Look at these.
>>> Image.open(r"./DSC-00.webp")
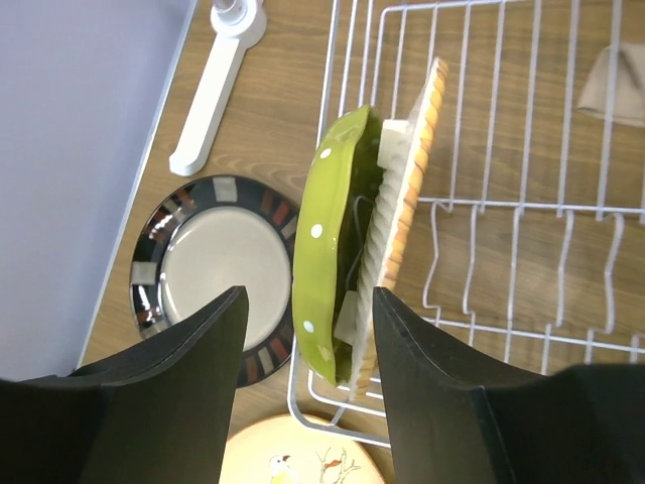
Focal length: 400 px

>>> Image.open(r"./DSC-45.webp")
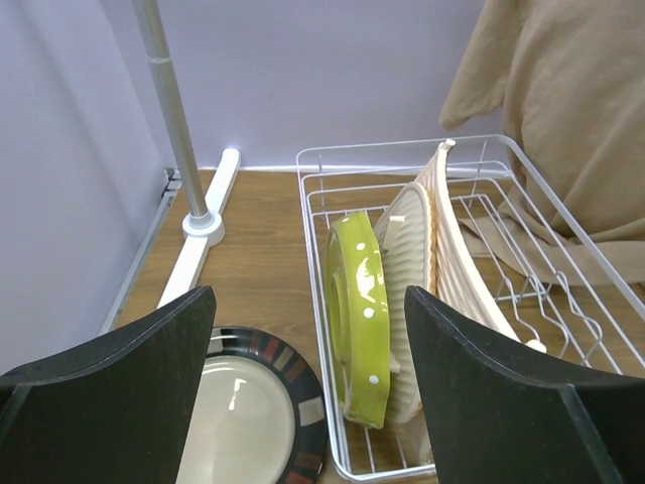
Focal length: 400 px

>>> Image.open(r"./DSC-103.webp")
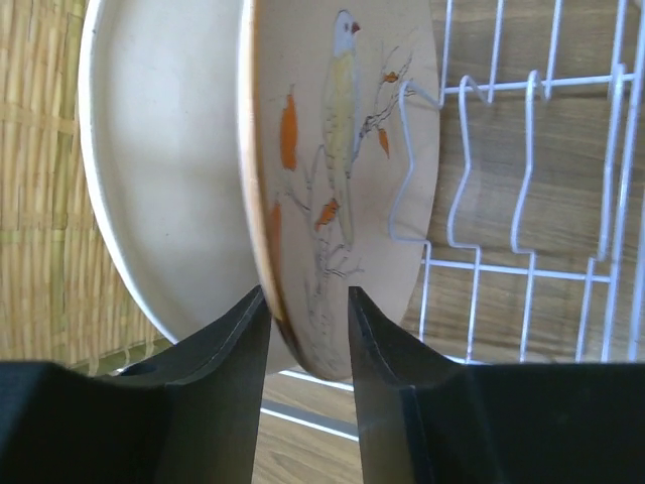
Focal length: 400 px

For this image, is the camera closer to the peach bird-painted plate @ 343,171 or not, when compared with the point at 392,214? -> Yep
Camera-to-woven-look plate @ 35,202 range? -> 144 mm
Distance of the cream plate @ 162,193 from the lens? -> 120 mm
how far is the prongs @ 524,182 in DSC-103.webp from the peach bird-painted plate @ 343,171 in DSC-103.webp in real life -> 155 mm
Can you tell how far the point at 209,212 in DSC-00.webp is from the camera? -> 432 mm
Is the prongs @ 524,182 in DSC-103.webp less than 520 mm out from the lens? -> Yep
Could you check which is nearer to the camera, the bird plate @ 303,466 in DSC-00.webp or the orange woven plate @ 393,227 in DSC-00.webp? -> The orange woven plate
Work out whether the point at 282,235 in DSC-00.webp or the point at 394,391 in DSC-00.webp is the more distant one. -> The point at 282,235 in DSC-00.webp
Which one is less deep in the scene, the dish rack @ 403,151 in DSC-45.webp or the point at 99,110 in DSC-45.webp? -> The point at 99,110 in DSC-45.webp
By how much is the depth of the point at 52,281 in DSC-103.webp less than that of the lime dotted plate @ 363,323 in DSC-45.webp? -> 119 mm
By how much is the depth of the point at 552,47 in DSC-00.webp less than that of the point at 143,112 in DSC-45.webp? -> 286 mm
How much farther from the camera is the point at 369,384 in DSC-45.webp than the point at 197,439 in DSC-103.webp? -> 211 mm
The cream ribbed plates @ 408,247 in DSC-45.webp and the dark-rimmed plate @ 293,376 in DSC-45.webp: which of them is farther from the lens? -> The dark-rimmed plate
